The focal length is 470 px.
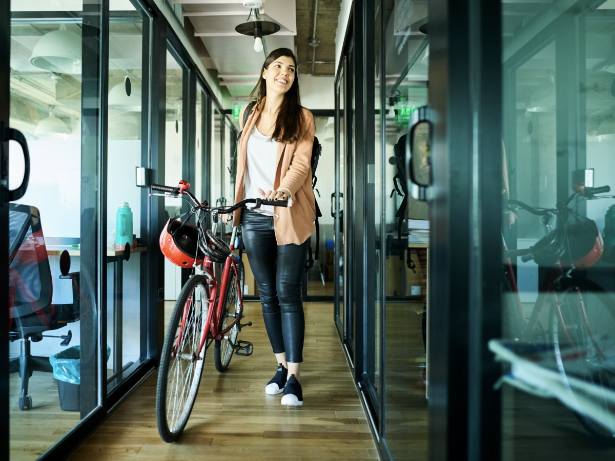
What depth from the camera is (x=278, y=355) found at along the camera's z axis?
89.9 inches

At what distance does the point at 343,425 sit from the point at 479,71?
1532 mm

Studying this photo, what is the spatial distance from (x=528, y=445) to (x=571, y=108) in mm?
501

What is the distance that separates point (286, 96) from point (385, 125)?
64cm

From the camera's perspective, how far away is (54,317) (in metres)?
1.64

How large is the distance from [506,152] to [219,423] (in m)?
1.59

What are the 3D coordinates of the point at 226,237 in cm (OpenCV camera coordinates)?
(-89, 8, 517)

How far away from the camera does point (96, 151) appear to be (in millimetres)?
1858

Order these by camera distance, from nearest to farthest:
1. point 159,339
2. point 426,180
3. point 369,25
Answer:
point 426,180 < point 369,25 < point 159,339

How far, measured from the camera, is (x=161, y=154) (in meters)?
2.69

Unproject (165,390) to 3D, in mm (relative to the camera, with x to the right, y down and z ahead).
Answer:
(-475, 534, 1581)

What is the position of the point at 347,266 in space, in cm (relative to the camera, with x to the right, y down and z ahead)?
(27, 24, 322)

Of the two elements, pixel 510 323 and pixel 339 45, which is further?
pixel 339 45

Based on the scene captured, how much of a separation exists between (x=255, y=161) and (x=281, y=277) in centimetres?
55

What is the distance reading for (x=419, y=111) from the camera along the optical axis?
0.93 m

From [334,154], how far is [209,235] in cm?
269

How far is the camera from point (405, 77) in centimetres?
136

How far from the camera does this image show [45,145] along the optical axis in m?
1.48

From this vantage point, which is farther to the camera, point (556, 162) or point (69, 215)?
point (69, 215)

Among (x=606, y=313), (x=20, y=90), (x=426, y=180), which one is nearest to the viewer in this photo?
(x=606, y=313)

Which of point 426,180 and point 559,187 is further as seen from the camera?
point 426,180

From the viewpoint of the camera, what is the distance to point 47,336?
156cm

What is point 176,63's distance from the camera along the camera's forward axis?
11.3 ft
